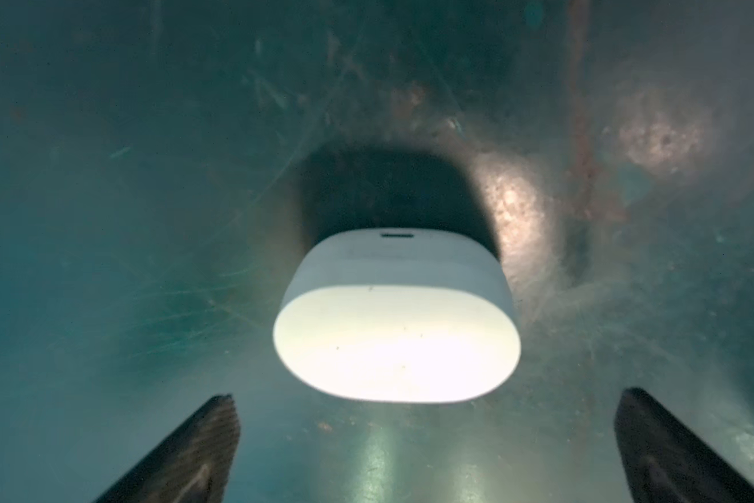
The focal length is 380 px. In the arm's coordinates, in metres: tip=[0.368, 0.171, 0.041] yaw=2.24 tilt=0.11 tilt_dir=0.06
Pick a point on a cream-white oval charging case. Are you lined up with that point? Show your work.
Cream-white oval charging case: at (396, 336)
Going straight down, the gripper lands at: (416, 395)
Gap right in the image ≈ -0.005 m
Gap up in the image ≈ 0.021 m
Image right, in the arm's axes = (cos(yaw), sin(yaw)) = (cos(2.24), sin(2.24)) = (-0.620, 0.784)
Image up, in the arm's axes = (-sin(yaw), cos(yaw)) = (-0.784, -0.620)
Move = gap right × image right + gap up × image up = -0.005 × (-0.620, 0.784) + 0.021 × (-0.784, -0.620) = (-0.013, -0.017) m
New position = tip + move = (0.368, 0.171) + (-0.013, -0.017) = (0.355, 0.154) m
Distance to move = √((-0.013)² + (-0.017)²) = 0.021 m
Lined up (within 0.02 m)? 0.021 ≥ 0.02, so no
